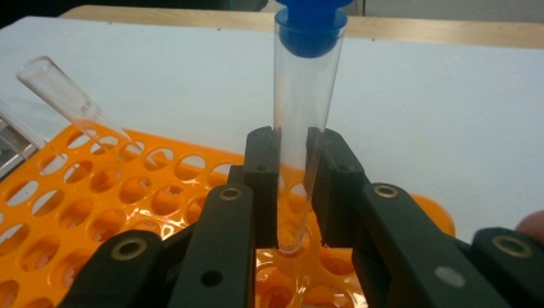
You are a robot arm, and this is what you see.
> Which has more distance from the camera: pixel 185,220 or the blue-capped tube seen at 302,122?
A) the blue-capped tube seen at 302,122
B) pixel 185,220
B)
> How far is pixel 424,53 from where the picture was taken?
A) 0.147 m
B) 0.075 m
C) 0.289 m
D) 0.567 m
C)
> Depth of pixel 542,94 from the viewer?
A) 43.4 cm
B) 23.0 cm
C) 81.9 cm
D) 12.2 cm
B)
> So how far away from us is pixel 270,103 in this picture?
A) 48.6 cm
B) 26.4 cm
B)
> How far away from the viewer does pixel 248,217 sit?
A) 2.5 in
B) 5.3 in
A)
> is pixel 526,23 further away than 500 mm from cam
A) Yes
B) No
B)
